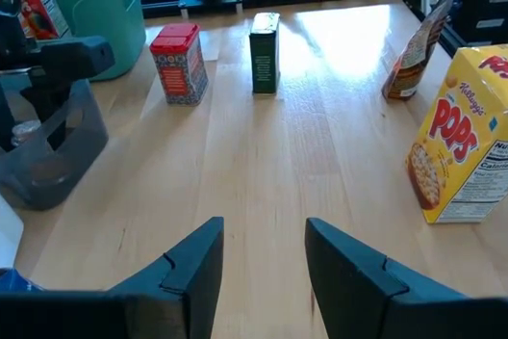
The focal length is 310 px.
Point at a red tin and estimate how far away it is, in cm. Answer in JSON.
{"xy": [180, 63], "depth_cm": 36.3}
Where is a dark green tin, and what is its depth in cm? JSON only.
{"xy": [263, 50], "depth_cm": 36.3}
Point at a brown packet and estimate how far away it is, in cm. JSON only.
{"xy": [410, 63], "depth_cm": 33.8}
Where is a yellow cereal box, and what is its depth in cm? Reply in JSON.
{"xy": [472, 135], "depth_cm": 20.5}
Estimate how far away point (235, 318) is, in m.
0.229
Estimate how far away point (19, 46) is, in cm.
25.4
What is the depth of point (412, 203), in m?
0.278
